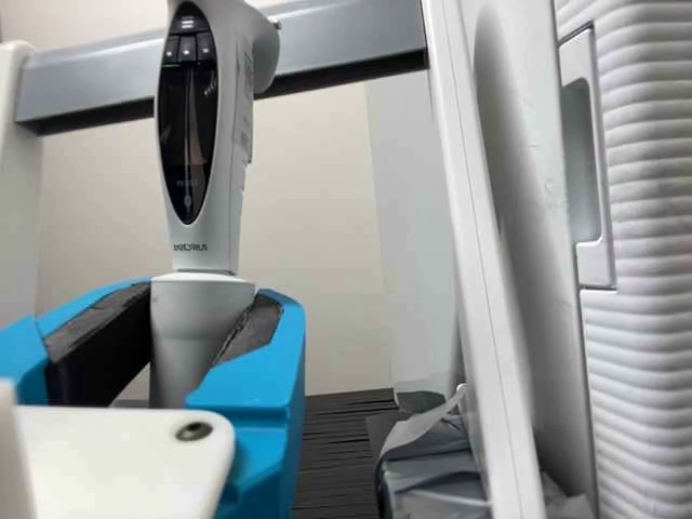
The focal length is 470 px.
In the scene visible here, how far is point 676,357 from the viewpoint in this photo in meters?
0.19

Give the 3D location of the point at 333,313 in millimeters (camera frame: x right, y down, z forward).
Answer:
(-24, 103, 918)

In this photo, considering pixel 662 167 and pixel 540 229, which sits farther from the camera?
pixel 540 229

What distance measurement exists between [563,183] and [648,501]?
0.14 meters

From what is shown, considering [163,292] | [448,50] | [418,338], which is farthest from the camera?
[418,338]

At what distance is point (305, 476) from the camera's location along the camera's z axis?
480 millimetres

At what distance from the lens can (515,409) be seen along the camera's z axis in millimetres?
201

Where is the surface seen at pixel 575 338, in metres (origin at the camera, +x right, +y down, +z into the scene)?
(0.110, 0.038, 0.227)

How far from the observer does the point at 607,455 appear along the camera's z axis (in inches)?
8.48

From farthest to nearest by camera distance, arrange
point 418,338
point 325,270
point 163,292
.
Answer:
point 325,270 → point 418,338 → point 163,292

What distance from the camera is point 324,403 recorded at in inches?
28.35

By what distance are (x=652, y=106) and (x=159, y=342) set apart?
0.20m

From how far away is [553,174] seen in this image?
9.09 inches

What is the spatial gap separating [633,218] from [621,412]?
0.272 ft

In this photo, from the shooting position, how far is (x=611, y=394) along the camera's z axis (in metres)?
0.21

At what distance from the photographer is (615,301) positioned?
0.20 meters

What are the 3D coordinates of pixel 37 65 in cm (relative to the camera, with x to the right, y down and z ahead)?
(-19.2, -12.2, 29.8)

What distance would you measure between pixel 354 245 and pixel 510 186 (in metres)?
0.65

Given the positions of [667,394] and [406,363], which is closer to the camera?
[667,394]

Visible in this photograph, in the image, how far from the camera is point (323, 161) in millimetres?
899

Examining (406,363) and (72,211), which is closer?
(406,363)

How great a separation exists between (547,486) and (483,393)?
74mm

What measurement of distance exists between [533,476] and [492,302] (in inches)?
2.85
